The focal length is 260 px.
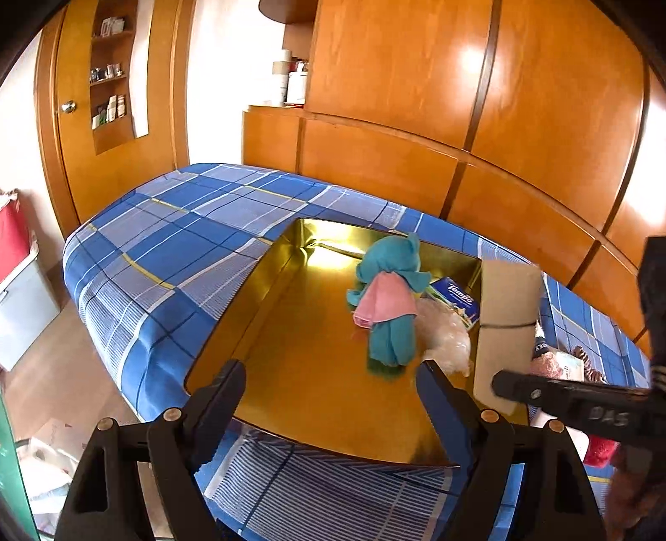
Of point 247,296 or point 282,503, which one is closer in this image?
point 282,503

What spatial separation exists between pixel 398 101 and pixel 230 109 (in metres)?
1.178

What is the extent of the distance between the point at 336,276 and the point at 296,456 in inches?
8.62

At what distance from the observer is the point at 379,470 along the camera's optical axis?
0.503 feet

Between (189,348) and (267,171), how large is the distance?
529 mm

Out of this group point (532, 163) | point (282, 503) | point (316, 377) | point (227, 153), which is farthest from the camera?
point (227, 153)

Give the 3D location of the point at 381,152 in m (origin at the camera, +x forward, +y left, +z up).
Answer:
(0.523, -0.107, 0.263)

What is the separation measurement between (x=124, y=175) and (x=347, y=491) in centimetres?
177.5

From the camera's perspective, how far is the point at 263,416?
18.3cm

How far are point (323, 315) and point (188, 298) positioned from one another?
0.157 metres

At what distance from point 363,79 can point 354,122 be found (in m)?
0.108

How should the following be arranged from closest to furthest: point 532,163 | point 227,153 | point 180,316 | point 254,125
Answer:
point 180,316 → point 532,163 → point 254,125 → point 227,153

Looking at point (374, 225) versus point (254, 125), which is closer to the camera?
point (374, 225)

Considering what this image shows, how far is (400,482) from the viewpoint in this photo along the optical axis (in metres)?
0.146

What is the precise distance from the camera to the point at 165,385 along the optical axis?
7.18 inches

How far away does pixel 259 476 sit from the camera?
141 mm

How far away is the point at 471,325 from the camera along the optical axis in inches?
9.90

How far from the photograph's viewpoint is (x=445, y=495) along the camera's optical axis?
134mm

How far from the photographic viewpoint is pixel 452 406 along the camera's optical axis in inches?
2.88

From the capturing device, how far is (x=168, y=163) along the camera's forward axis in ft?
4.566

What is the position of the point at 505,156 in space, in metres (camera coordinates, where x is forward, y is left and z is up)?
(0.395, -0.343, 0.236)

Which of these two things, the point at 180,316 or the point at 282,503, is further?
the point at 180,316

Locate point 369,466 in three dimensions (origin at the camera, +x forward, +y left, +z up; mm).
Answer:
(155, -29, -150)
